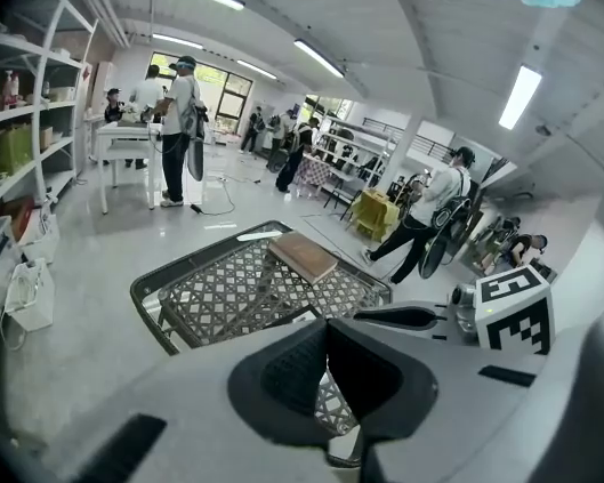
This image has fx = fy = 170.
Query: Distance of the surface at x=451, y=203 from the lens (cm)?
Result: Roughly 116.0 cm.
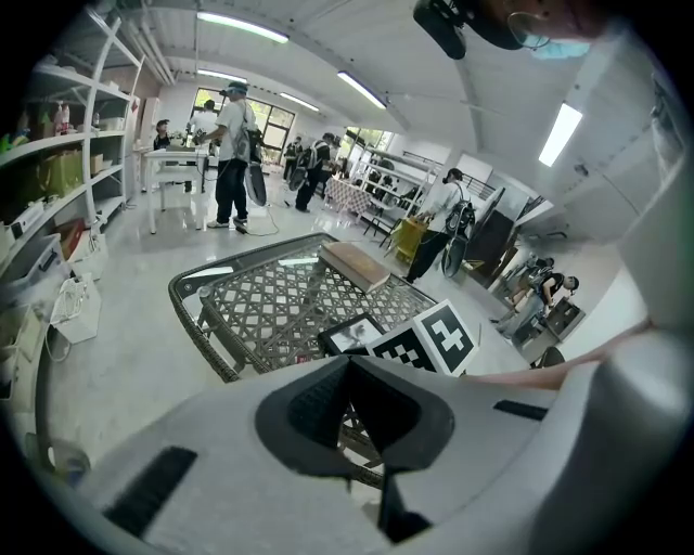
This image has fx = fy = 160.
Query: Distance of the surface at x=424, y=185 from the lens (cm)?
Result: Roughly 316.0 cm.
